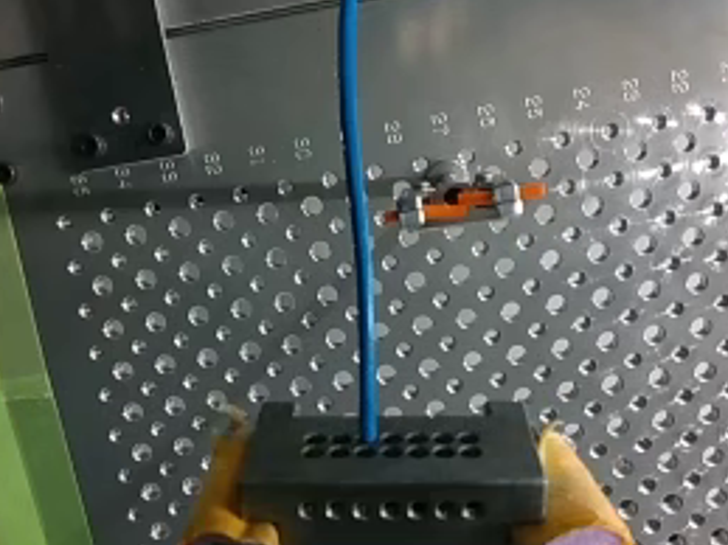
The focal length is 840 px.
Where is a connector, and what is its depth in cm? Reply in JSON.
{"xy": [392, 473], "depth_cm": 11.6}
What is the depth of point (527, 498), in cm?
11.4
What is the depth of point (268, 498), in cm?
11.6
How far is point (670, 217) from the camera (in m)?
0.37
